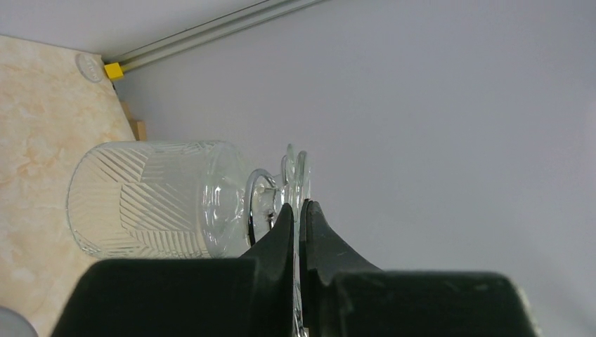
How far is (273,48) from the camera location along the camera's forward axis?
24.30 inches

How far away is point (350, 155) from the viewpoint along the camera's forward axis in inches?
25.93

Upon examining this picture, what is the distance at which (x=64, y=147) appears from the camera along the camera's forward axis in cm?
43.8

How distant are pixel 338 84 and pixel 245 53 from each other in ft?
0.660

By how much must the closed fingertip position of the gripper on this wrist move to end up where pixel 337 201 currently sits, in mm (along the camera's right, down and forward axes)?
(78, 54, 535)

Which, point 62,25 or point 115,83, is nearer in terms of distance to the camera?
point 62,25

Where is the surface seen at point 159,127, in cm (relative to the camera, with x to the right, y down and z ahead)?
(-31.9, -9.2, 67.4)

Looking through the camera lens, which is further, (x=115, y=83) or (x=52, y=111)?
(x=115, y=83)

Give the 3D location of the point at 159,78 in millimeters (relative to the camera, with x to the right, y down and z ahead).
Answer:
(-308, -192, 646)

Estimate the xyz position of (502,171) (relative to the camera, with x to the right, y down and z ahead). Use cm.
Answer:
(42.5, 0.6, 64.1)

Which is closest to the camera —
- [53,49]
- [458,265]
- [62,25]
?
[62,25]

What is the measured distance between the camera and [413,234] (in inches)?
27.11

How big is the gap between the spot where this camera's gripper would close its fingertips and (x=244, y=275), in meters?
0.116

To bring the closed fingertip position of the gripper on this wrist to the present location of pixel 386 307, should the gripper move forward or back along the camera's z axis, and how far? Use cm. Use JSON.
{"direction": "back", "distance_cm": 11.8}

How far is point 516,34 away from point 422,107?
0.715ft

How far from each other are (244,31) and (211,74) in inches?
4.35

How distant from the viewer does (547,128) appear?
0.614 m

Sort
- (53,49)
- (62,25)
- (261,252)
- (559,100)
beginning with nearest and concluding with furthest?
(261,252) → (62,25) → (53,49) → (559,100)

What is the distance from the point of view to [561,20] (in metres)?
0.570

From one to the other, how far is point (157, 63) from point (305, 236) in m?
0.670

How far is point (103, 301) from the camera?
0.031 meters

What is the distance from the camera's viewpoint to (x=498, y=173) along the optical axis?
642 millimetres

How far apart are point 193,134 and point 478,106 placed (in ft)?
1.986

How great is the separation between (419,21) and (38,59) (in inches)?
25.32

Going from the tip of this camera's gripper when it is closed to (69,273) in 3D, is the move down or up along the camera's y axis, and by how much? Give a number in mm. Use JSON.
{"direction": "down", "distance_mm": 118}

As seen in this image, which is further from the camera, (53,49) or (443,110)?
(443,110)

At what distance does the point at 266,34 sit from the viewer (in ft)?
2.006
